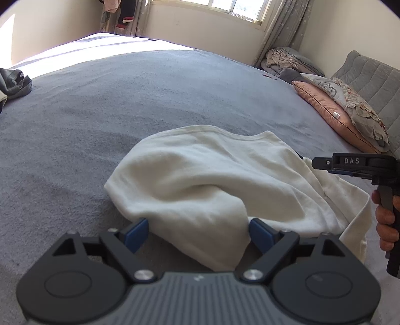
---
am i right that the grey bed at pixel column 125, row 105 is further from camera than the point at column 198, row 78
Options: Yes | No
No
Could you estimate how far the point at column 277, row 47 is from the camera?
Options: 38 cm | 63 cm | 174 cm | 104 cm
174 cm
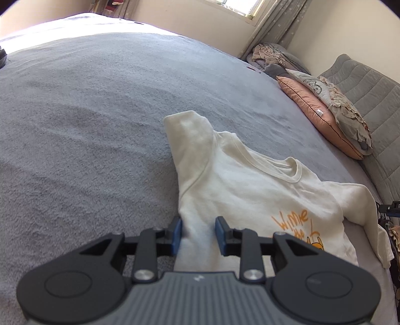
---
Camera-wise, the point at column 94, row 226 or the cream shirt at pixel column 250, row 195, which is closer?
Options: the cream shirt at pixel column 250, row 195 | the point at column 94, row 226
the point at column 94, row 226
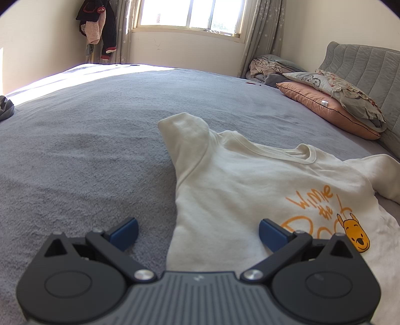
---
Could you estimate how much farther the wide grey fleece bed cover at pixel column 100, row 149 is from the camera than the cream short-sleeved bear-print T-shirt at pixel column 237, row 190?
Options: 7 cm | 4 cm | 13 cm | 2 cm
4 cm
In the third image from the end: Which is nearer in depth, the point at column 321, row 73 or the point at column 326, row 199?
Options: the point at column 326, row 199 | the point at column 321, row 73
the point at column 326, row 199
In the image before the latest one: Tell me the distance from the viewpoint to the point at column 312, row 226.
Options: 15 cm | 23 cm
23 cm
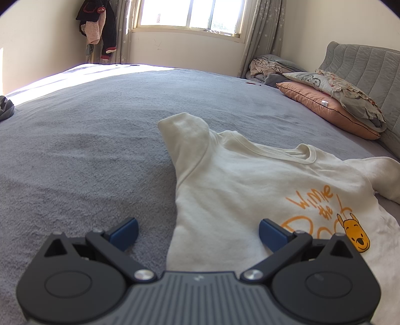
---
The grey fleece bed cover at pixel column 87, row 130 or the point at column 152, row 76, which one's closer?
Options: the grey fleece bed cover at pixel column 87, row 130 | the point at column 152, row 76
the grey fleece bed cover at pixel column 87, row 130
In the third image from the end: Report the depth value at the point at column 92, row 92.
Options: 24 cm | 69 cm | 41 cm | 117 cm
24 cm
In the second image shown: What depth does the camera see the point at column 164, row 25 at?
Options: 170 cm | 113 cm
170 cm
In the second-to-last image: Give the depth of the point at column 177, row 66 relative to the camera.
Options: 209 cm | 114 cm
209 cm
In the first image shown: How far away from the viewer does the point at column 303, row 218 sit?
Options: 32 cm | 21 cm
21 cm
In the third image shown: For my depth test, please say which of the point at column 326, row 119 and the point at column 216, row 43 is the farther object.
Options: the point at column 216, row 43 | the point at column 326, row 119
the point at column 216, row 43
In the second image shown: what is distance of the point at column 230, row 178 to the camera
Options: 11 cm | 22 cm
22 cm
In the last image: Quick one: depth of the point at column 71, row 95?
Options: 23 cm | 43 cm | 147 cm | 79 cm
43 cm
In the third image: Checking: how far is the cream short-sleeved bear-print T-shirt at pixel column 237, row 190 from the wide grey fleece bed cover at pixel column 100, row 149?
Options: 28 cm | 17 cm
17 cm
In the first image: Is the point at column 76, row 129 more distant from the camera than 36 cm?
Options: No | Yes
No
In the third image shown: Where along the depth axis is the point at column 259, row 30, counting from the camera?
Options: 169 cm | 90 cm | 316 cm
169 cm
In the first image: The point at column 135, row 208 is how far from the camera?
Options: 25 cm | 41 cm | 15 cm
15 cm
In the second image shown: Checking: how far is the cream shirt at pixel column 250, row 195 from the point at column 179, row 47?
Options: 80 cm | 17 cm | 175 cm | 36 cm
80 cm
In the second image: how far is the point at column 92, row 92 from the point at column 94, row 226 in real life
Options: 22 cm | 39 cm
22 cm
